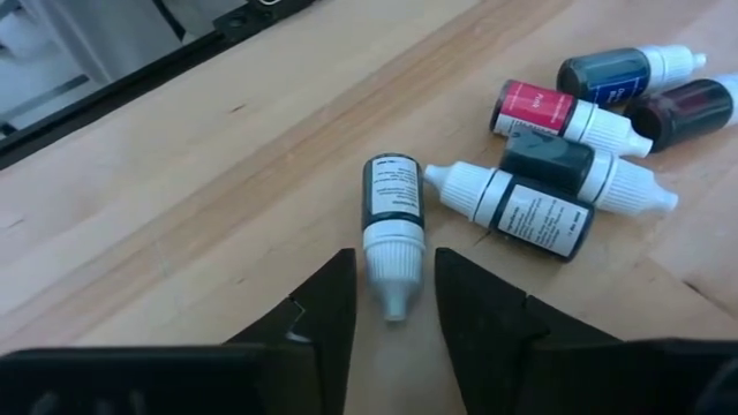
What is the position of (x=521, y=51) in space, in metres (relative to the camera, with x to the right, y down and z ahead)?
(0.066, -0.065, 0.159)

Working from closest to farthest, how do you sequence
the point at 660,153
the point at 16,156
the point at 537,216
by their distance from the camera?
the point at 537,216, the point at 660,153, the point at 16,156

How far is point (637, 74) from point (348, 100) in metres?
0.103

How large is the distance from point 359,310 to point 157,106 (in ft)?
0.428

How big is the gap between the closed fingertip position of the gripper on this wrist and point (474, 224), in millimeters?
28

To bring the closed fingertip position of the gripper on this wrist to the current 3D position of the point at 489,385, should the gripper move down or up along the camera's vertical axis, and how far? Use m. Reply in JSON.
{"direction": "down", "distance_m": 0.019}

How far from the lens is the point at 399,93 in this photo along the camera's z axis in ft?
0.501

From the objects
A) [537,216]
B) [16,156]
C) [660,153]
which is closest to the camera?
[537,216]

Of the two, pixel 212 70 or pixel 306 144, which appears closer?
pixel 306 144

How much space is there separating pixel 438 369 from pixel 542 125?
8.1 cm

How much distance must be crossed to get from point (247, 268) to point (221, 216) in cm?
2.4

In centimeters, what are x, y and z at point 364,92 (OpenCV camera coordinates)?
(-0.1, -4.6, 15.5)

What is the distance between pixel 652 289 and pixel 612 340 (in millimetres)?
55

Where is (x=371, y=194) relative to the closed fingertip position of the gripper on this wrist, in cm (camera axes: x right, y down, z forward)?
(-0.9, -2.2, 0.1)

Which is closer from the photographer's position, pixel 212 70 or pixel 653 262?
pixel 653 262

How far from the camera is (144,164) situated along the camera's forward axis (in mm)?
148

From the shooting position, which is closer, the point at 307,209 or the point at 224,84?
the point at 307,209

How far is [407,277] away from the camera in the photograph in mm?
98

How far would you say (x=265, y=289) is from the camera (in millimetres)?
114

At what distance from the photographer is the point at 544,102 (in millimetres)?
119

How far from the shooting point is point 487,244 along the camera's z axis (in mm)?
114

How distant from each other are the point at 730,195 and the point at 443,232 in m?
0.088

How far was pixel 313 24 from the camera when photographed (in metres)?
0.186

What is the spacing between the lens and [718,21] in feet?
0.511

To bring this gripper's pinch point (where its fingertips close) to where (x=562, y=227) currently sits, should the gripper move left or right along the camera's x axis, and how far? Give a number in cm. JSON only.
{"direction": "right", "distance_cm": 4.0}

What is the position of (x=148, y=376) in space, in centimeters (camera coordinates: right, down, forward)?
(-2.1, 1.6, 3.5)

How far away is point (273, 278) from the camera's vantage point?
11.6 centimetres
